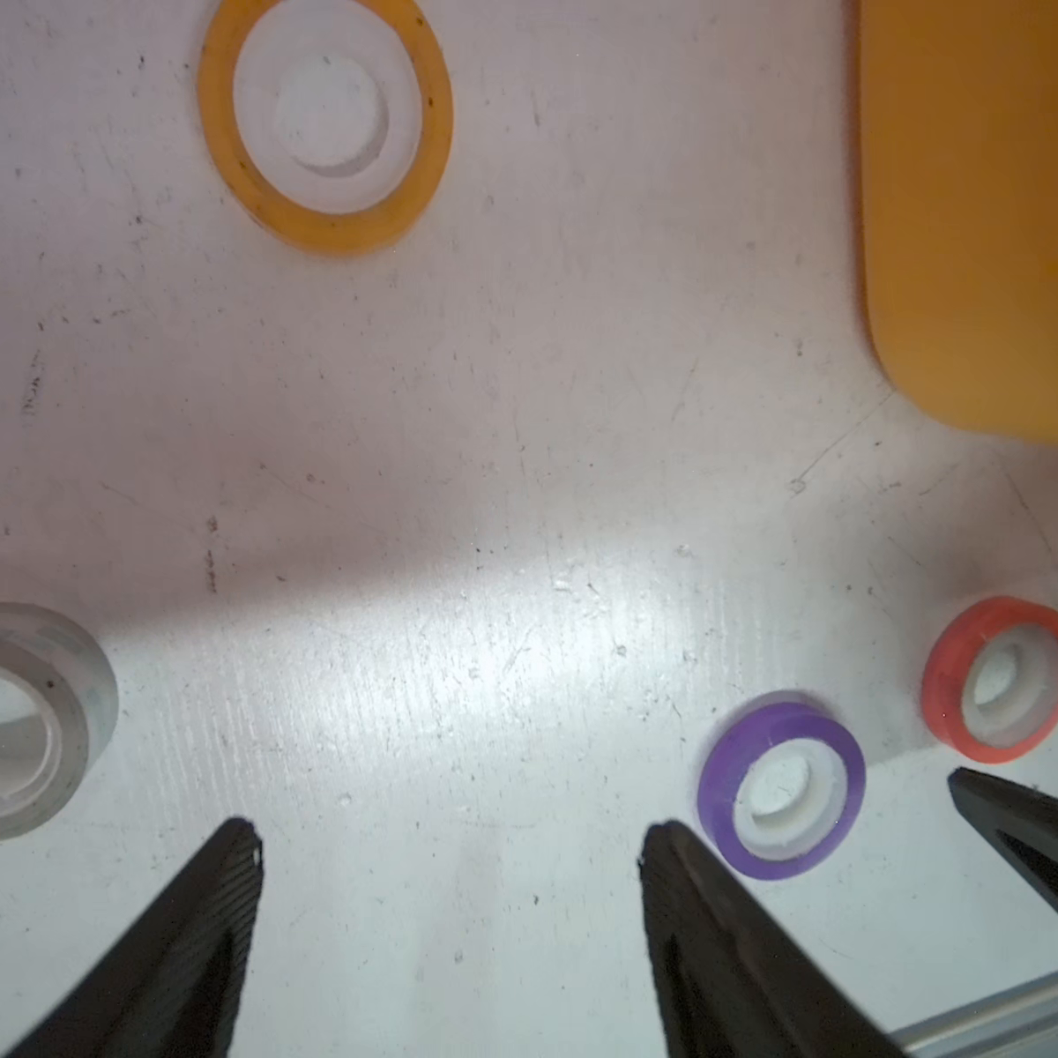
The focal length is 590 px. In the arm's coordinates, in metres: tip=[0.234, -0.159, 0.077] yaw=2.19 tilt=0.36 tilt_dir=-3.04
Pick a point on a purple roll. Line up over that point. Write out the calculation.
Purple roll: pixel (783, 780)
Spot straight below the gripper: (401, 680)
Offset right in the picture ≈ 0.122 m
Offset up in the picture ≈ -0.043 m
Picture right, in the arm's axes = (cos(yaw), sin(yaw)) = (cos(2.19), sin(2.19)) = (-0.580, 0.814)
Picture up, in the arm's axes = (-sin(yaw), cos(yaw)) = (-0.814, -0.580)
Move = offset right × picture right + offset up × picture up = 0.122 × (-0.580, 0.814) + (-0.043) × (-0.814, -0.580) = (-0.036, 0.124) m
Goal = tip + move = (0.234, -0.159) + (-0.036, 0.124) = (0.198, -0.035) m
Distance to move = √((-0.036)² + 0.124²) = 0.129 m
Lined up before the move (within 0.02 m)? 0.129 ≥ 0.02, so no
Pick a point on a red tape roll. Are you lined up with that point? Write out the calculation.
Red tape roll: pixel (1006, 633)
Spot straight below the gripper: (401, 680)
Offset right in the picture ≈ 0.187 m
Offset up in the picture ≈ 0.003 m
Picture right, in the arm's axes = (cos(yaw), sin(yaw)) = (cos(2.19), sin(2.19)) = (-0.580, 0.814)
Picture up, in the arm's axes = (-sin(yaw), cos(yaw)) = (-0.814, -0.580)
Move = offset right × picture right + offset up × picture up = 0.187 × (-0.580, 0.814) + 0.003 × (-0.814, -0.580) = (-0.111, 0.150) m
Goal = tip + move = (0.234, -0.159) + (-0.111, 0.150) = (0.123, -0.009) m
Distance to move = √((-0.111)² + 0.150²) = 0.187 m
Lined up (within 0.02 m)? 0.187 ≥ 0.02, so no
